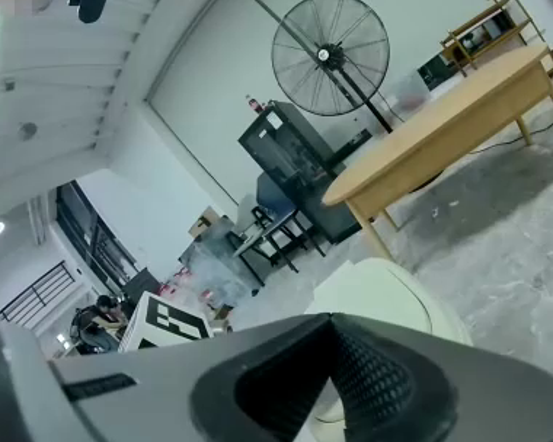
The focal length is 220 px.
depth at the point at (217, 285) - 7.8 feet.
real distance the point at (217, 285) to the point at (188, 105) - 6.6 feet.
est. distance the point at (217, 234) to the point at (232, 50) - 6.1 feet.
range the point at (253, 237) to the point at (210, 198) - 2.9 feet.
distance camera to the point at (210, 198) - 8.3 feet.
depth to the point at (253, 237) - 6.4 feet.
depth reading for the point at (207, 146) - 8.1 feet.
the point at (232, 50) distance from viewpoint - 6.2 feet.
